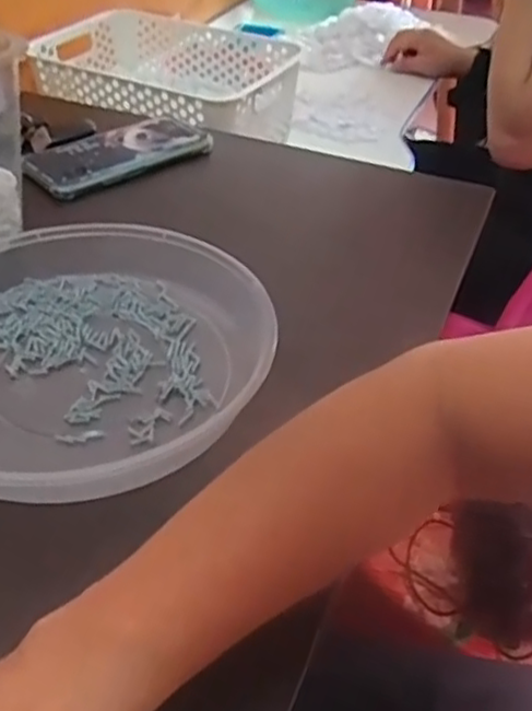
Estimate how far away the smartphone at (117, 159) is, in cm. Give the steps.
Edges: (37, 184), (208, 132)
True size across the view ≈ 16.3 cm
Size in the image = sqrt((208 - 37)^2 + (184 - 132)^2) = 179 px
Focal length ≈ 730 px
Depth = focal length * true size / size in the image = 730 * 16.3 / 179 = 66.5 cm
